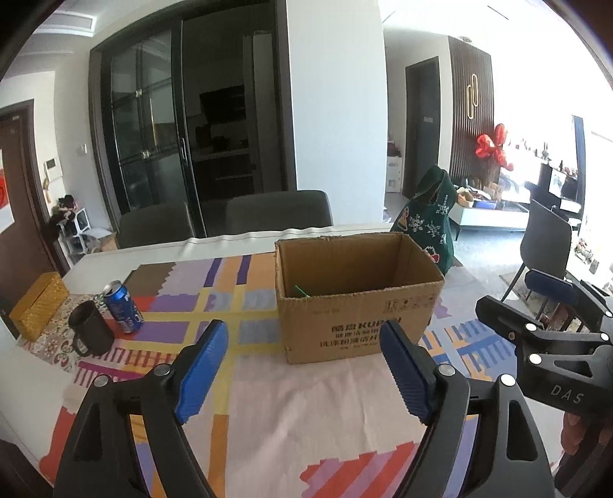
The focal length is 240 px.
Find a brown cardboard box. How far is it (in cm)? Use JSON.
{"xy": [363, 280], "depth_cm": 44.8}
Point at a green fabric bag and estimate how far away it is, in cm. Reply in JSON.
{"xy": [424, 217], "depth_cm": 45.6}
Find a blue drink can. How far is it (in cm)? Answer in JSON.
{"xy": [118, 300], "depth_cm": 35.7}
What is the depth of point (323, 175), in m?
1.423
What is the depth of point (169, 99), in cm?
113.9
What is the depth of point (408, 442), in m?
0.224
